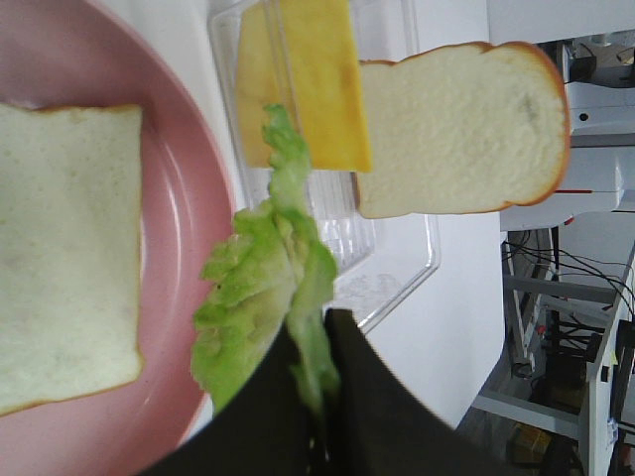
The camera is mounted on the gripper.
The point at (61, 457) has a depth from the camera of 0.188 m.
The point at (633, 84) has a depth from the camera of 2.794 m.
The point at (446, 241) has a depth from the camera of 0.498 m.
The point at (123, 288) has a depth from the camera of 0.186 m.
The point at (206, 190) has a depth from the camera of 0.218 m.
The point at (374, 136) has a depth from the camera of 0.322 m.
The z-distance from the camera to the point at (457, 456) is 0.062 m.
